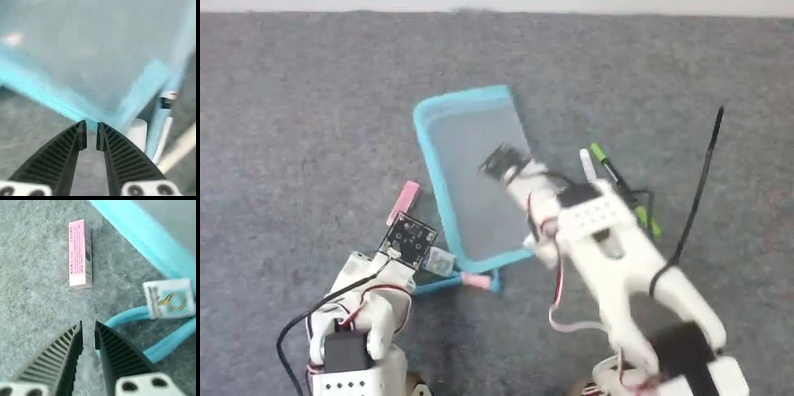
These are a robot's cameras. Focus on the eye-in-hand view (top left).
(1) Does the spot at column 102, row 132 lie beyond 30 cm of the camera?
Solution: no
(2) How far does the camera sit from the white pen located at column 159, row 122? (Unit: cm) Roughly is fine. Digits only.
Solution: 15
(3) Given 28 cm, is the spot at column 136, row 40 nearer the camera than that?
Solution: yes
(4) how far away is the spot at column 78, row 29 from the camera in this shot
(Unit: cm) Roughly is fine. Digits only.
Solution: 13
(5) Tell me which of the spot at column 73, row 54 and the spot at column 190, row 156 is more distant from the lens.
Solution: spot at column 190, row 156
(6) At what distance from the camera does the spot at column 65, row 96 appear? (Unit: cm) Roughly is fine. Digits only.
Solution: 14
(7) Can you tell how far the spot at column 16, row 54 is from the camera? (Unit: cm) Roughly is fine. Digits only.
Solution: 13
